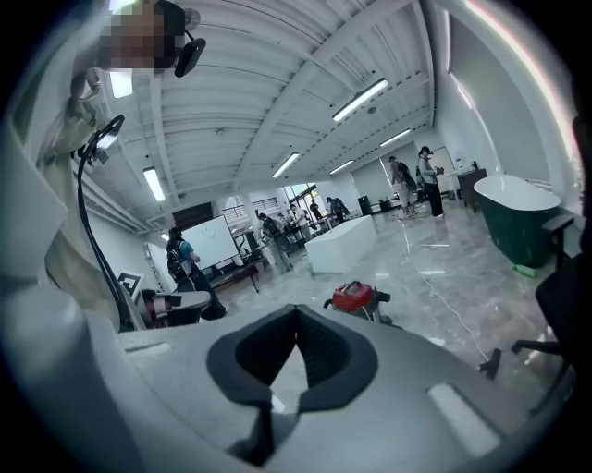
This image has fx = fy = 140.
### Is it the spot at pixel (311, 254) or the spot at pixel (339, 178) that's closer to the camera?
the spot at pixel (311, 254)

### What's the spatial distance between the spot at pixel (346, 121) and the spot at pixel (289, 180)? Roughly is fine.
about 2.7 m

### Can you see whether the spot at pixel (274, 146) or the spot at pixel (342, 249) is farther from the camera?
the spot at pixel (274, 146)

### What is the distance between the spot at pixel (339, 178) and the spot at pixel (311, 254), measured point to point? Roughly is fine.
about 4.0 m

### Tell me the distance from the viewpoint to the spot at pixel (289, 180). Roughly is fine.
about 4.9 m

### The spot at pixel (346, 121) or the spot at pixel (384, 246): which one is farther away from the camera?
the spot at pixel (346, 121)

